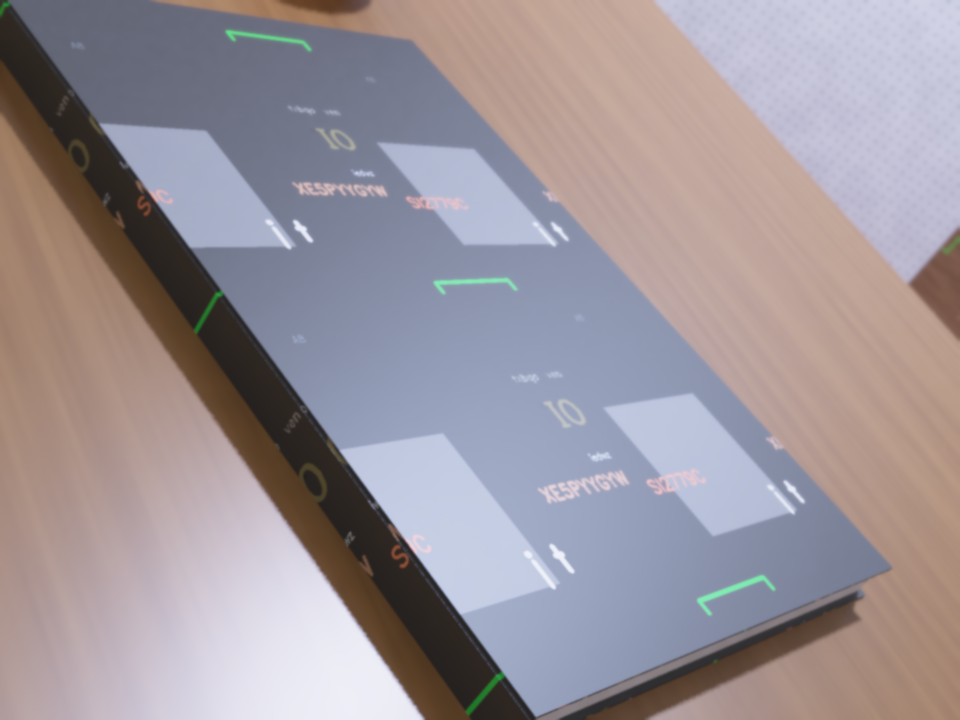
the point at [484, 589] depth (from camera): 30 cm
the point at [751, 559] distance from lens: 37 cm
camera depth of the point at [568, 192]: 52 cm
